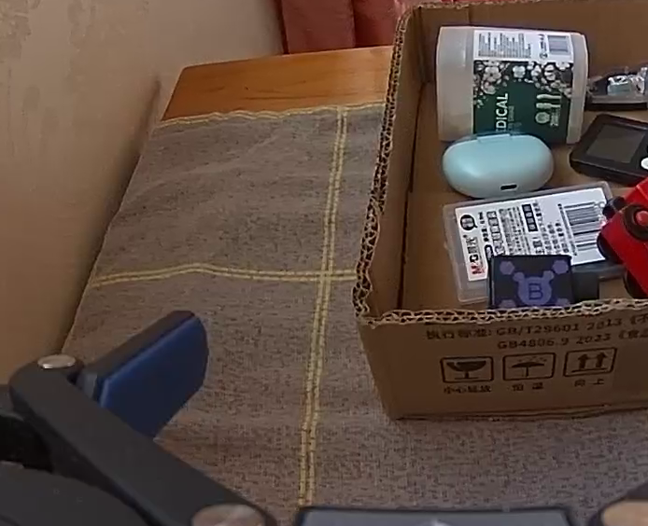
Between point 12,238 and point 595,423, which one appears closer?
point 595,423

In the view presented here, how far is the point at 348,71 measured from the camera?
497 millimetres

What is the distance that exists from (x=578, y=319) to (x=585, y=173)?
15.4 centimetres

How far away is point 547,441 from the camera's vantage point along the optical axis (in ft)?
0.934

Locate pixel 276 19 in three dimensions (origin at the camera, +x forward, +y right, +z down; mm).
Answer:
(948, -73, -344)

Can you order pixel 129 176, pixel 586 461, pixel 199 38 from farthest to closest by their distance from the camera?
pixel 199 38 → pixel 129 176 → pixel 586 461

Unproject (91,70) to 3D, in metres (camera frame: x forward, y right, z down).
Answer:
(0.428, -0.156, -0.120)

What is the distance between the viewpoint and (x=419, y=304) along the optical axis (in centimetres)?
32.8

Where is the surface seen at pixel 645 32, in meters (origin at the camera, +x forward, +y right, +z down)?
(0.394, 0.205, -0.146)

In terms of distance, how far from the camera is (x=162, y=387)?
0.124 m

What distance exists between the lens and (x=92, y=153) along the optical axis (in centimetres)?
43.1

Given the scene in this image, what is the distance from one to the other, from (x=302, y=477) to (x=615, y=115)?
0.284 metres

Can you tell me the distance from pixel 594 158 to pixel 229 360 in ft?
0.726

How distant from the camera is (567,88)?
1.134 ft

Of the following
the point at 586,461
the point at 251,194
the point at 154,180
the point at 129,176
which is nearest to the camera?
the point at 586,461

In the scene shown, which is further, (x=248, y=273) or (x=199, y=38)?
(x=199, y=38)

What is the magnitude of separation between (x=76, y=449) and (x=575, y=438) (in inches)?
9.87

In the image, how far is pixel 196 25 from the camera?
2.057 ft

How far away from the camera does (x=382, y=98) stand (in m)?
0.469

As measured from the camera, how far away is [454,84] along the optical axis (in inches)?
13.92

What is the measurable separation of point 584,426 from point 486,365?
0.064 metres

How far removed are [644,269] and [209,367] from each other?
21.0 cm

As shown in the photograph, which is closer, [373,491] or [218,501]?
[218,501]
